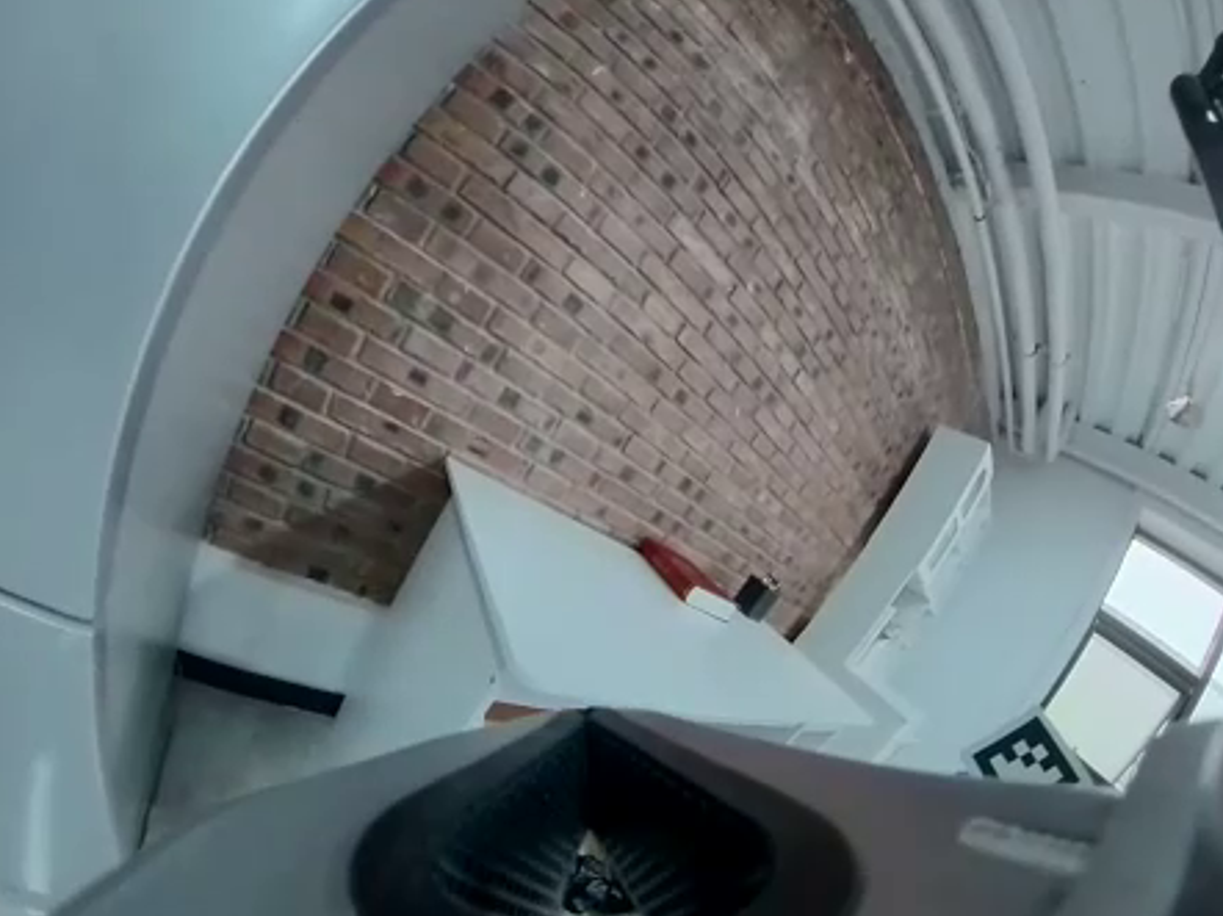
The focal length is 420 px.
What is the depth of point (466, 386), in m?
0.792
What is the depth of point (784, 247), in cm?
92.6
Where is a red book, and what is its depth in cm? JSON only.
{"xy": [682, 574], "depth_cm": 98.2}
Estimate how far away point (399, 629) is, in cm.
74.0
